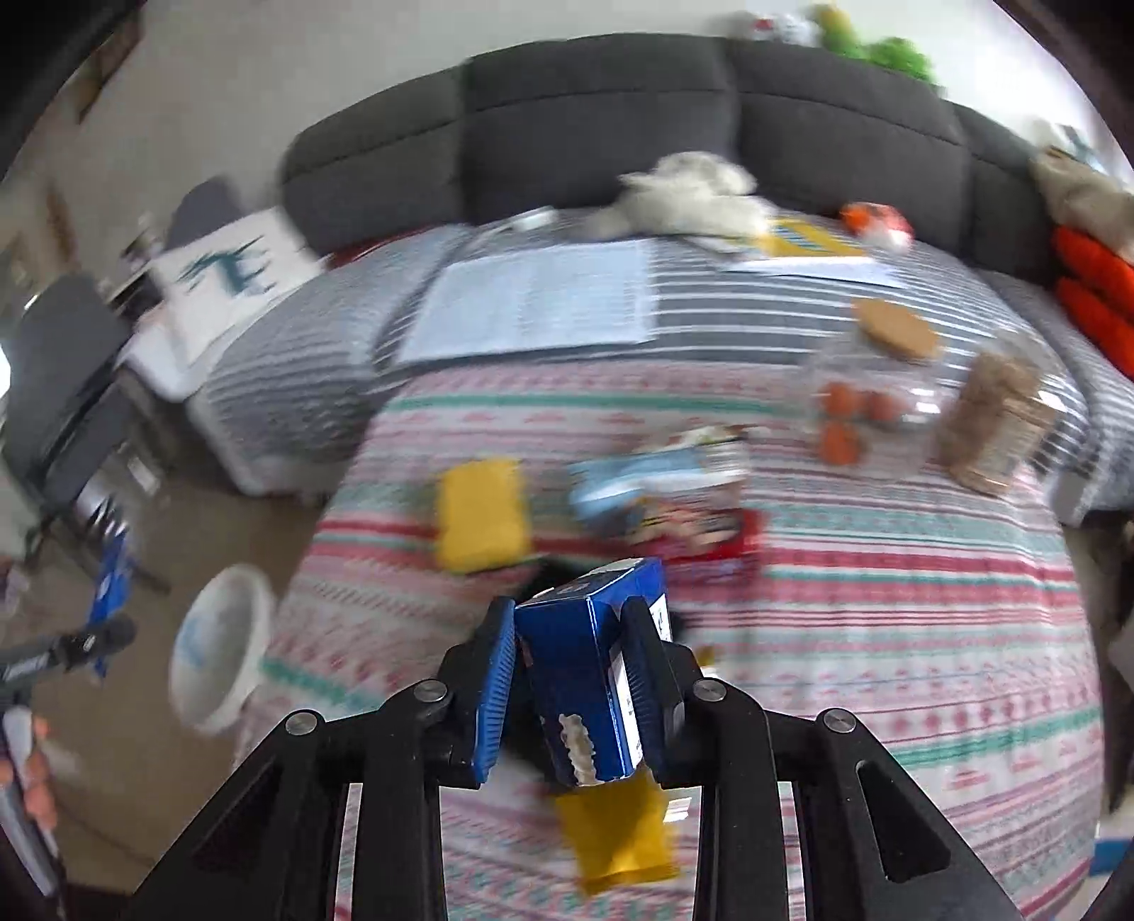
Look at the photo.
Question: Is the yellow sponge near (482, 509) narrow enough for the fingers, given they open to 0.16 m? True or false?
Answer: true

Question: Relative to where the yellow wrapper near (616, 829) is, is the yellow sponge farther from the lens or closer to it?
Answer: farther

Question: What displacement of the yellow sponge near (482, 509), in camera-frame left/right, up/down and forward/back, would make it coincide with the plush toy near (694, 193)? Use m.
Answer: 0.241 m right / 0.443 m up / 0.183 m forward

Question: Ignoring left and right, is the yellow wrapper up or down from the plush toy in the picture?
Answer: down

